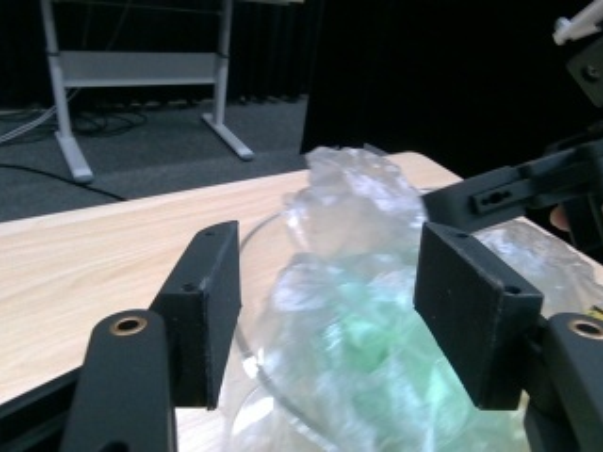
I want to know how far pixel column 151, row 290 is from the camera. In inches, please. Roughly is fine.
15 in
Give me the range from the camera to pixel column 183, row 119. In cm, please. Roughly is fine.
225 cm
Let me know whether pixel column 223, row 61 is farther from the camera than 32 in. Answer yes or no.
Yes
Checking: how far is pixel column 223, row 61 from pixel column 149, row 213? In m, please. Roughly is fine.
1.76 m
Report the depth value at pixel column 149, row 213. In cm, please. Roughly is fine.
46 cm
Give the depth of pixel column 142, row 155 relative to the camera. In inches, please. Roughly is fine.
74 in
